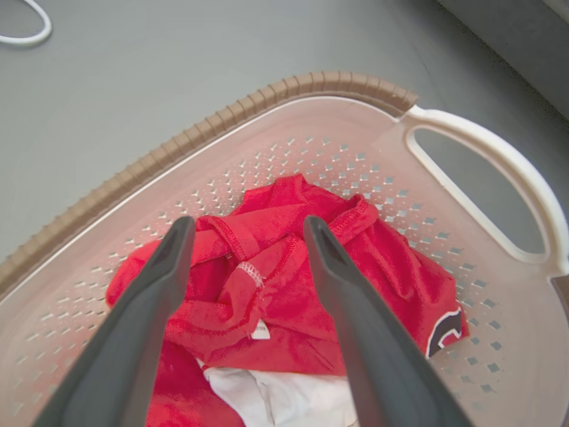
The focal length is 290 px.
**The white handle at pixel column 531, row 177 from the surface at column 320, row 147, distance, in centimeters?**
Roughly 12.1cm.

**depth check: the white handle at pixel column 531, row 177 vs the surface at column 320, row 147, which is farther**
That's the surface at column 320, row 147.

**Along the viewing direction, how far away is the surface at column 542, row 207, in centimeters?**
Somewhere near 14.4cm.

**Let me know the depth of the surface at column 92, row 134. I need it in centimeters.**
It's 30.0cm away.

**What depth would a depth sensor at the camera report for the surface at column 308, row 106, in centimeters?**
About 17.7cm.

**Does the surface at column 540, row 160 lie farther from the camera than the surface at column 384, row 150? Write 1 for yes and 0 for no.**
1

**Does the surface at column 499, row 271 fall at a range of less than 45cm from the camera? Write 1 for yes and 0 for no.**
1

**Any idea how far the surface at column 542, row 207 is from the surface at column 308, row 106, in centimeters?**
12.9cm

